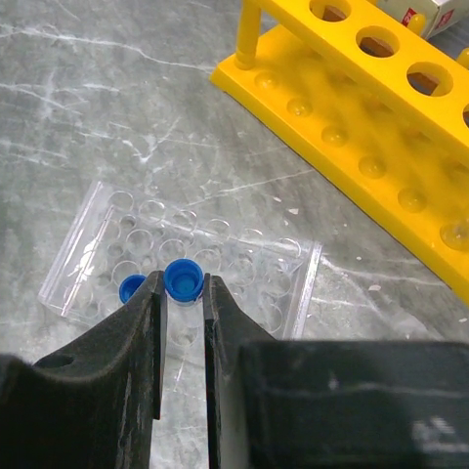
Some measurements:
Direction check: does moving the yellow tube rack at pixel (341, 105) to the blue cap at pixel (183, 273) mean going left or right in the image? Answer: Left.
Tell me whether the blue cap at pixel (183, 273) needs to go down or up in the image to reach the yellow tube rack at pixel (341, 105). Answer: Up.
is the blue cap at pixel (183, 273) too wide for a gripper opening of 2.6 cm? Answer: Nope.
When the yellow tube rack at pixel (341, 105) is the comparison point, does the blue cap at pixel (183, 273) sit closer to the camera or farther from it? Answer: Closer.
